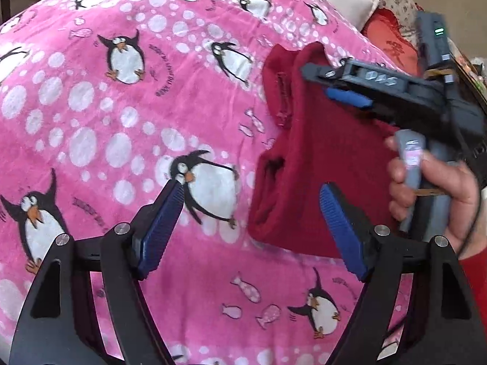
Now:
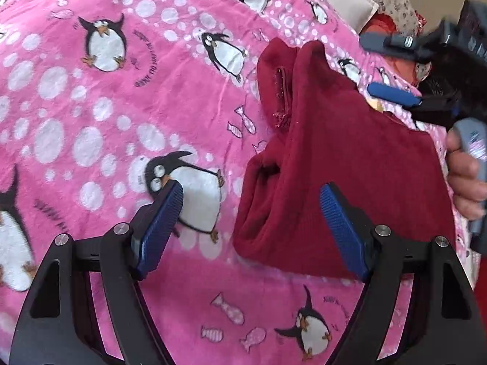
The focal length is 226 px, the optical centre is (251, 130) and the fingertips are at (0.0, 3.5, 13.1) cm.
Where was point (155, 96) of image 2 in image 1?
[174, 104]
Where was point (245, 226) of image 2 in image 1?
[258, 214]
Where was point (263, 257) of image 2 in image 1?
[275, 242]
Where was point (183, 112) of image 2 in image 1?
[200, 117]
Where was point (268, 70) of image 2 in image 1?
[271, 75]
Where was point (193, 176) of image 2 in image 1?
[211, 171]
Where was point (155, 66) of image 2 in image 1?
[172, 76]
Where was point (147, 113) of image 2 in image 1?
[168, 119]
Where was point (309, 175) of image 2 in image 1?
[313, 166]
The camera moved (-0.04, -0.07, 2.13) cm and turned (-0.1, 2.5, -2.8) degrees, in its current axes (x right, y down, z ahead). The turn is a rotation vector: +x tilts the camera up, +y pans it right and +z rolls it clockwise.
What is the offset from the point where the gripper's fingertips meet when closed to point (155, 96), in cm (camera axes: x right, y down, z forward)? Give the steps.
In image 1: (174, 104)
Lens distortion: small
Corrected for the turn = (174, 104) rotated by (0.1, -2.5, 2.8) degrees = (164, 99)
Disparity in x = 164 - 155 = 9 px, too small to triangulate
Estimated depth ≈ 14.0 cm
Right of the camera ≈ -6.4 cm
Down from the camera ≈ -2.3 cm
Offset = (right, down, depth) - fingertips = (-6.4, -2.3, 14.0) - (0.0, 3.5, 13.1) = (-6.4, -5.8, 0.9) cm
Between the fingers? no
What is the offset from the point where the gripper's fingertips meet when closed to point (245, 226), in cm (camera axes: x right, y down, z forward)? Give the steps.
In image 1: (258, 214)
Lens distortion: too large to triangulate
Estimated depth ≈ 12.7 cm
Right of the camera ≈ -0.4 cm
Down from the camera ≈ 5.8 cm
Offset = (right, down, depth) - fingertips = (-0.4, 5.8, 12.7) - (0.0, 3.5, 13.1) = (-0.4, 2.3, -0.4) cm
Between the fingers? no
